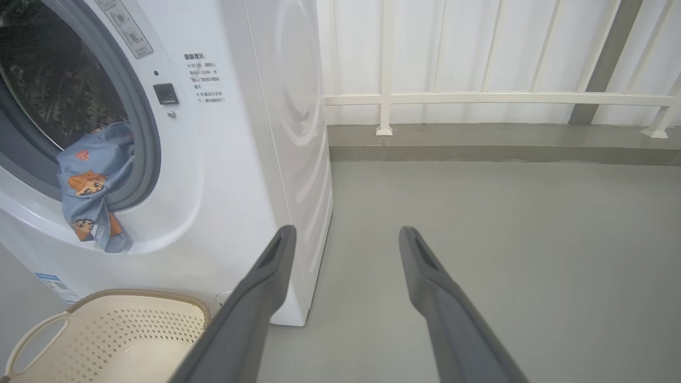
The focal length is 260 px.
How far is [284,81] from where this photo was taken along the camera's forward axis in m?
0.376

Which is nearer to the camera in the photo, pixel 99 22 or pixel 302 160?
pixel 99 22

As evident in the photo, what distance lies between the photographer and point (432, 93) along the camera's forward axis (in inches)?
43.30

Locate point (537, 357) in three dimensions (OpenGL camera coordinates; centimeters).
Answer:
(36.3, -27.1, -46.1)

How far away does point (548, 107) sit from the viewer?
1.166 metres

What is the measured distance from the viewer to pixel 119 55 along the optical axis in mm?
273

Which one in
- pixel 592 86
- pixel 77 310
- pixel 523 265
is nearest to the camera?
pixel 77 310

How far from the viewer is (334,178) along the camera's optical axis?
3.450 ft

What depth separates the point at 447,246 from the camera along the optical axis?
71.3cm

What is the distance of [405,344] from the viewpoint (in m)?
0.503

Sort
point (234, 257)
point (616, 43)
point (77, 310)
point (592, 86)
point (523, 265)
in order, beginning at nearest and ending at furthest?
point (234, 257) < point (77, 310) < point (523, 265) < point (616, 43) < point (592, 86)

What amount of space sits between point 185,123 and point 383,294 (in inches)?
19.90

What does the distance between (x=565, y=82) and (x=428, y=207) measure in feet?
2.714

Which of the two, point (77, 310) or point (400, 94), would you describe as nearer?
point (77, 310)

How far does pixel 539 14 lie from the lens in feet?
3.020

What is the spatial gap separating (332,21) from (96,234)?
1047 millimetres

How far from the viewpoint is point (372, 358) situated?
0.488 metres

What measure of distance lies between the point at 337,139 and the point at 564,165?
93.1 centimetres

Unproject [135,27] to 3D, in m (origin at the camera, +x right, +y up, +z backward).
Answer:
(-0.204, 0.183, -0.254)

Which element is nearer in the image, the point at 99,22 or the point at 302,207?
the point at 99,22

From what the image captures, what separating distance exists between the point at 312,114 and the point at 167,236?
35.4cm

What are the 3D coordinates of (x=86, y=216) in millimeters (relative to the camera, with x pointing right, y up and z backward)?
(-382, -11, -386)

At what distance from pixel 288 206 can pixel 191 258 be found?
0.604ft
